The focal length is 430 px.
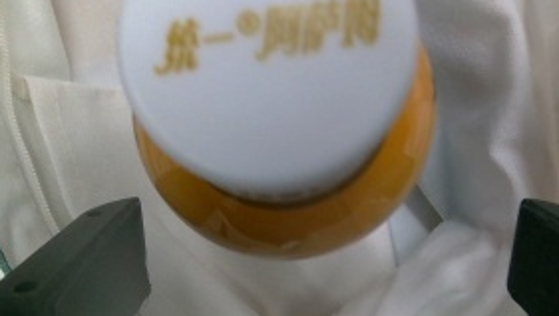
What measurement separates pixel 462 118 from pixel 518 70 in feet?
0.092

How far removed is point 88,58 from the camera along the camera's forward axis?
0.208 m

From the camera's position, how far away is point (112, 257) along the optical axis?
0.079 metres

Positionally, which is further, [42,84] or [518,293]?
[42,84]

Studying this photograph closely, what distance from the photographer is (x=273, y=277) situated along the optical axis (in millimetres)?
206

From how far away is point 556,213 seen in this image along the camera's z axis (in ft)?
0.274

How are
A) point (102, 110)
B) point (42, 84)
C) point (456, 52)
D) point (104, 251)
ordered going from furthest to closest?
1. point (102, 110)
2. point (42, 84)
3. point (456, 52)
4. point (104, 251)

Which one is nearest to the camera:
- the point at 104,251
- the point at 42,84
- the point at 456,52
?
the point at 104,251

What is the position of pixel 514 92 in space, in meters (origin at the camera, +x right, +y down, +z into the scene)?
(0.069, -0.019, 0.127)

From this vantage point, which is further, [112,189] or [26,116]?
[112,189]

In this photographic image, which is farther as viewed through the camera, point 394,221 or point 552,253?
point 394,221

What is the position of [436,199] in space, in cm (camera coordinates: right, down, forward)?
(6.5, 1.8, 17.8)

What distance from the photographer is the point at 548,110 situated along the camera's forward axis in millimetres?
121

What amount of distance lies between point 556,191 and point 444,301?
2.17 inches

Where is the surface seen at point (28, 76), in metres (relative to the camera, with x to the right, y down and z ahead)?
(-0.094, -0.030, 0.165)

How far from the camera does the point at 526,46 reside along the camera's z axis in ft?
0.405

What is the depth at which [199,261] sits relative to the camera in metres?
0.201

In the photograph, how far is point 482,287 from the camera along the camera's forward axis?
0.469ft

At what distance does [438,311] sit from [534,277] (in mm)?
74

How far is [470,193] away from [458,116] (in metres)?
0.031

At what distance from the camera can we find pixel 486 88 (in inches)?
5.40
